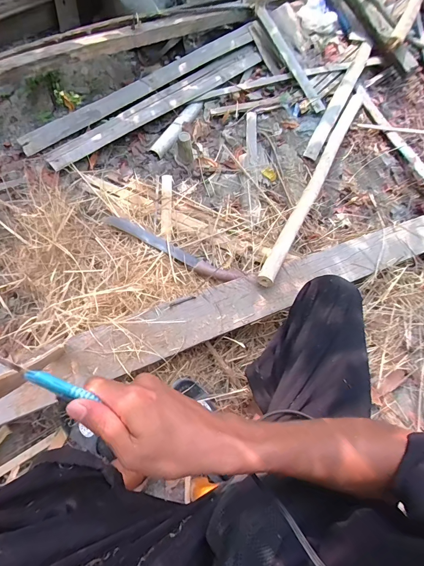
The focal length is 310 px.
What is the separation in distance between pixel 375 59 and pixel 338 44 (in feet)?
0.589

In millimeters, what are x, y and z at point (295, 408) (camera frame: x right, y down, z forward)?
(132, 197, 488)

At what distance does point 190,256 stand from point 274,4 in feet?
3.700

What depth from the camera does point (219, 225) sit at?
0.897 metres

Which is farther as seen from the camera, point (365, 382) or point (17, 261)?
point (17, 261)

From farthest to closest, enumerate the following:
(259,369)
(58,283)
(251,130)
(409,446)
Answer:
(251,130), (58,283), (259,369), (409,446)

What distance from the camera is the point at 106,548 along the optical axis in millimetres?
350

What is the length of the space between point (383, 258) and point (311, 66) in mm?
859

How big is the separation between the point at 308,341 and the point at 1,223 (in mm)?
757

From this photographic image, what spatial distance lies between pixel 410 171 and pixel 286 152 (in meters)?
0.413

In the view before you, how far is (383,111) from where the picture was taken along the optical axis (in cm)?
116.9

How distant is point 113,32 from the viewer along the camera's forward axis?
965 millimetres

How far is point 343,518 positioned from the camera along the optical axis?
32.7 centimetres

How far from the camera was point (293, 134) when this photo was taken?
1064 mm

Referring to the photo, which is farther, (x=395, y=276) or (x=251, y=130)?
(x=251, y=130)

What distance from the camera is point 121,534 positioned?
367mm

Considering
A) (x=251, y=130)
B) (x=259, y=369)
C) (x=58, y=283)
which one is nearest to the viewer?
(x=259, y=369)

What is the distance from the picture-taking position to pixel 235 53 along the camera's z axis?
1.202m

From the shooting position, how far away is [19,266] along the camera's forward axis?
2.533 feet

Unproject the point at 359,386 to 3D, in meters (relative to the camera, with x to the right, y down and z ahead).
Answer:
(0.234, 0.163, 0.492)

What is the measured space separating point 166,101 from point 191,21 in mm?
298

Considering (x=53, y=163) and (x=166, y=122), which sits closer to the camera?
(x=53, y=163)

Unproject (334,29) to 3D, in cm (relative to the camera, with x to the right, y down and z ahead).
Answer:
(51.8, -106.9, 131.1)
